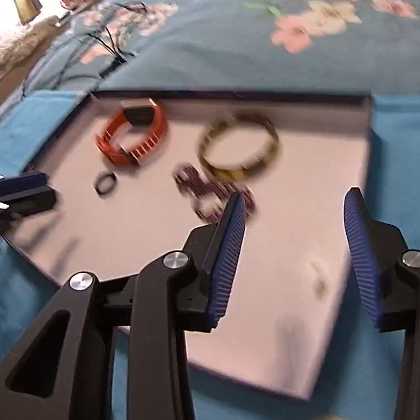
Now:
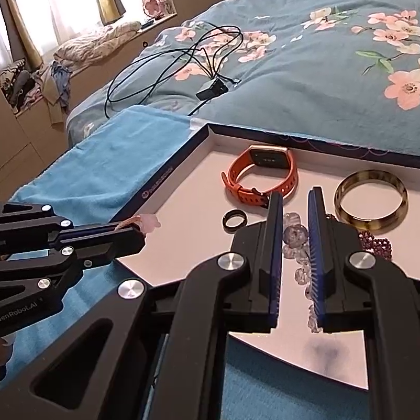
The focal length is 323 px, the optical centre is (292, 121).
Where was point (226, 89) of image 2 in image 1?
[125, 63]
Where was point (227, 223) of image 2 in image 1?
[99, 188]
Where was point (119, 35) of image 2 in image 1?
[38, 32]
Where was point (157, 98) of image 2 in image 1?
[64, 84]
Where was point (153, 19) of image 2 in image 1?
[69, 11]
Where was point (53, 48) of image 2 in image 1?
out of view
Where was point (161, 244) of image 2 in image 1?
[46, 220]
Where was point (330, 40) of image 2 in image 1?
out of view
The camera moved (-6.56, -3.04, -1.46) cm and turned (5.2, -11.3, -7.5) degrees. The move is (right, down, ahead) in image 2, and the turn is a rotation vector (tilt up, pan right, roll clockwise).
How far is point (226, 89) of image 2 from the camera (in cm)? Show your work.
Same point in image 1: (125, 63)
Lens distortion: too large to triangulate
Estimated depth ≈ 71.1 cm
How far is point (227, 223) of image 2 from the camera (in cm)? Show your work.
Same point in image 1: (99, 188)
Lens distortion: too large to triangulate
Estimated depth ≈ 27.2 cm
